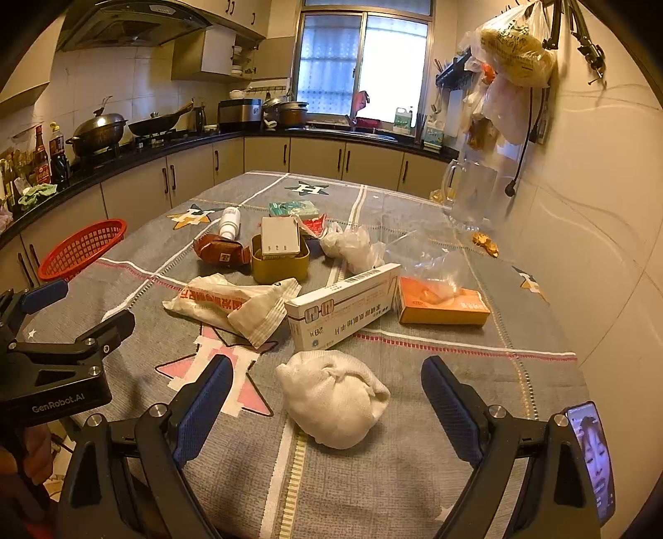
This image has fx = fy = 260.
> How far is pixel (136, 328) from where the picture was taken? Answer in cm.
approx. 19.1 cm
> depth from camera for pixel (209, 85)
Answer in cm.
approx. 146.6 cm
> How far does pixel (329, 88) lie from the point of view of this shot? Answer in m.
approx. 1.730 m
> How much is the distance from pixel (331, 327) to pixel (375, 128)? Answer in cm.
approx. 199.6 cm
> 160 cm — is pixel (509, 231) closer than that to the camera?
yes
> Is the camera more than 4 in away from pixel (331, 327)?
yes
